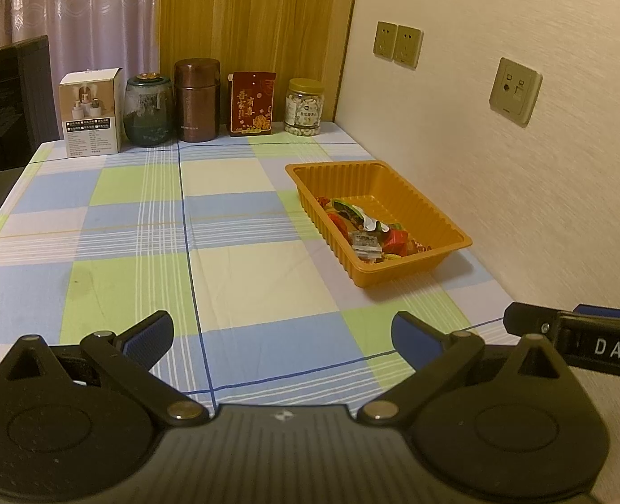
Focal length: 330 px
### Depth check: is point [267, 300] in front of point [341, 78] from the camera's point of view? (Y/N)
Y.

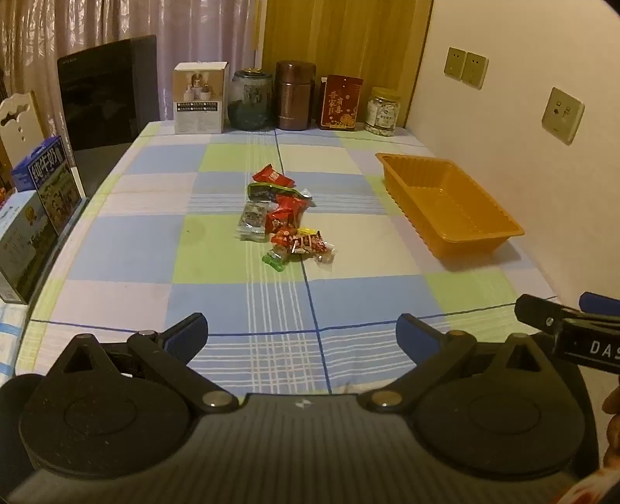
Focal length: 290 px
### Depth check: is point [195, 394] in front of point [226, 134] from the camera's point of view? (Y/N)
Y.

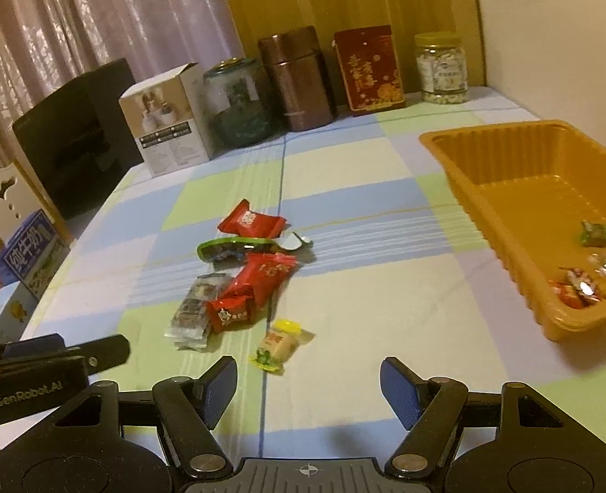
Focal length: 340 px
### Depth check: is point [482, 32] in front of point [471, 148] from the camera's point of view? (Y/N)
N.

